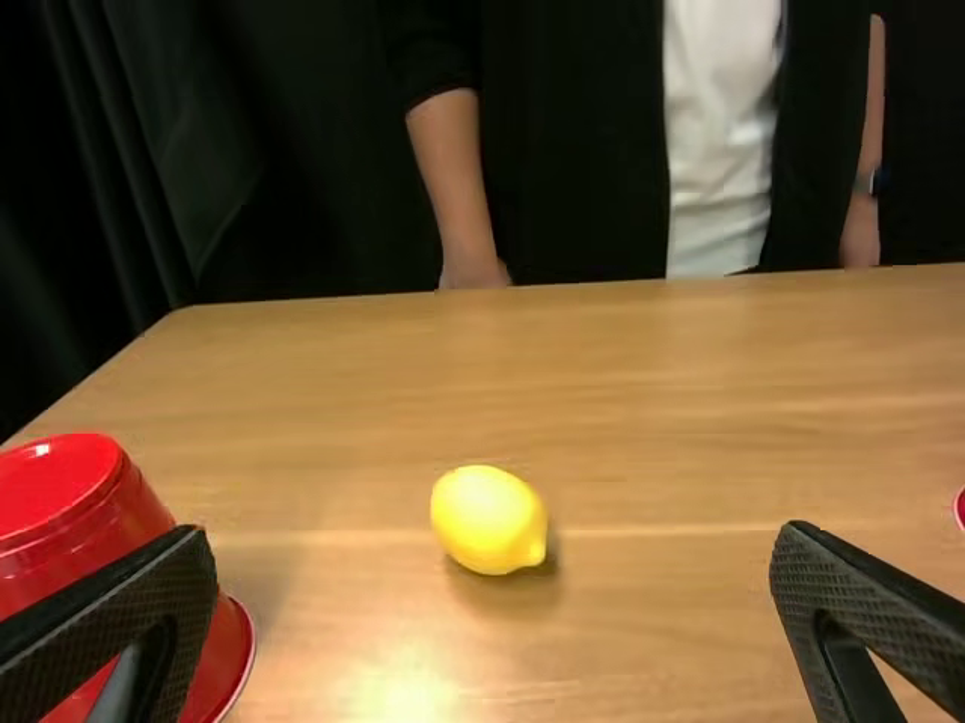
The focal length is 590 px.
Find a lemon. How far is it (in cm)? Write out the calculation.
Position in the image: (487, 515)
Edges: (431, 520), (546, 520)
Size in the image = 546 − 431 = 115 px
True size ≈ 5.6 cm
Distance = focal length × true size ÷ size in the image = 590 × 5.6 ÷ 115 = 28.7 cm
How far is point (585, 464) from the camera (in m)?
0.362
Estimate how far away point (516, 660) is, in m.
0.252
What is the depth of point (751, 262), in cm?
64.3
